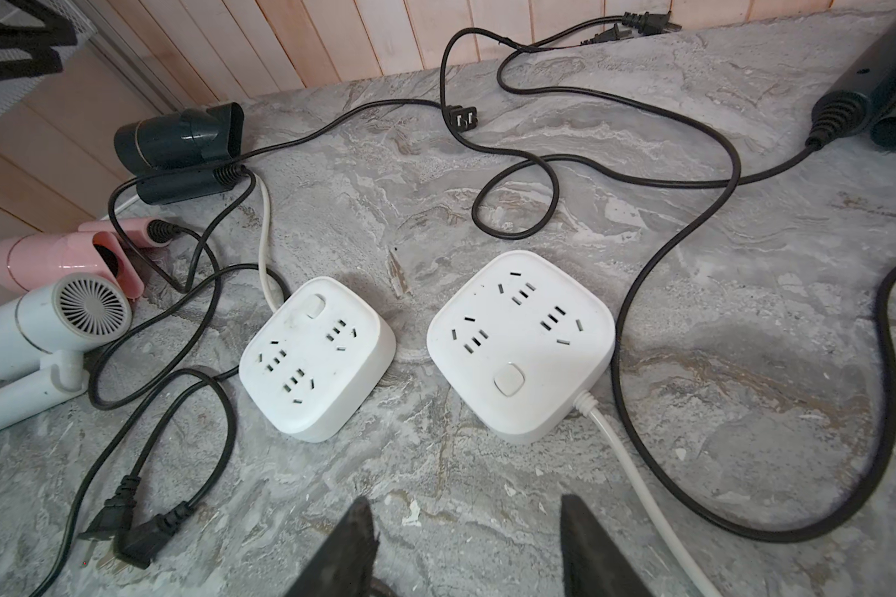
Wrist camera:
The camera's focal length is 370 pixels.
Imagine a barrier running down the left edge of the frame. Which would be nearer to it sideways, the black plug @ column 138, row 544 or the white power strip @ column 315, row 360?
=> the black plug
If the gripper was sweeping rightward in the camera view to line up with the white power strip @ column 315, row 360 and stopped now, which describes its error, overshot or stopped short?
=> overshot
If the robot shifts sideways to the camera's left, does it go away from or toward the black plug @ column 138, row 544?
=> toward
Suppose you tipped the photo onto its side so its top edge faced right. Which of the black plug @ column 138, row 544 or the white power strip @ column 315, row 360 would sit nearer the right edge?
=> the white power strip
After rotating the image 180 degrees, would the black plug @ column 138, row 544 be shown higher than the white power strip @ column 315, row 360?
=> yes
